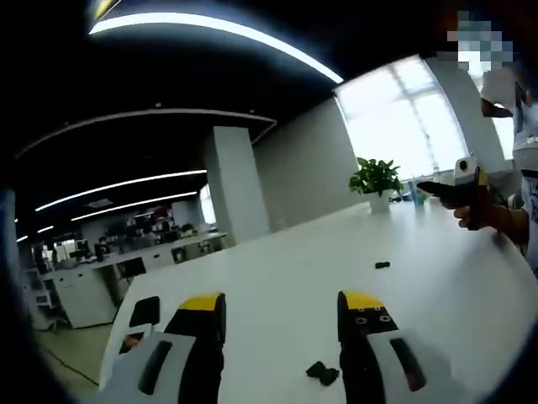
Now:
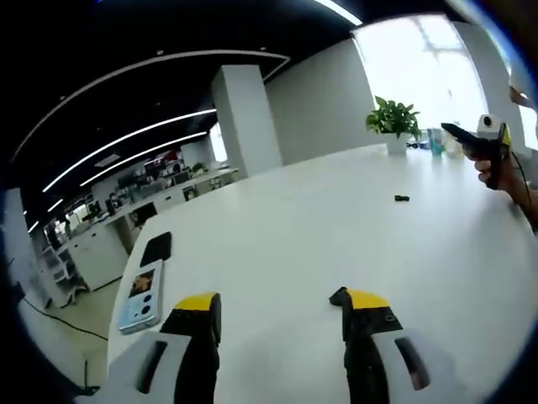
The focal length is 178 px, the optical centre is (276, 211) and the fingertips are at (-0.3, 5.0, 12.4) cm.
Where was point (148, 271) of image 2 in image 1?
[137, 333]
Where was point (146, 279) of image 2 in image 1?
[136, 339]
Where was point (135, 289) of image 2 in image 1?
[125, 346]
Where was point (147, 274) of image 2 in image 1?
[136, 335]
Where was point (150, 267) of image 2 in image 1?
[139, 329]
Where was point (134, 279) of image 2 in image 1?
[124, 337]
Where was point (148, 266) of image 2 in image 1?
[137, 328]
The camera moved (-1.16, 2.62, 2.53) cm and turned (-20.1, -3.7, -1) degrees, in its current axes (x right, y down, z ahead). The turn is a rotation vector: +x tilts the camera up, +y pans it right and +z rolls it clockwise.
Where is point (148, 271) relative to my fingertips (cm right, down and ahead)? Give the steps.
Match in image 1: (137, 333)
Lens distortion: too large to triangulate
Depth by eye ~ 23.1 cm
Right of the camera ~ -21.7 cm
Down from the camera ~ 10.1 cm
From the fingertips = (right, down, depth) - fingertips = (-21.7, 10.1, 23.1) - (-0.3, 5.0, 12.4) = (-21.4, 5.1, 10.7) cm
Would the fingertips close on that exact spot? no
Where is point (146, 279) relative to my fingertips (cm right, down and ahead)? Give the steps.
Match in image 1: (136, 339)
Lens distortion: too large to triangulate
Depth by eye ~ 20.9 cm
Right of the camera ~ -20.3 cm
Down from the camera ~ 10.5 cm
From the fingertips = (right, down, depth) - fingertips = (-20.3, 10.5, 20.9) - (-0.3, 5.0, 12.4) = (-20.0, 5.5, 8.5) cm
Would the fingertips close on that exact spot? no
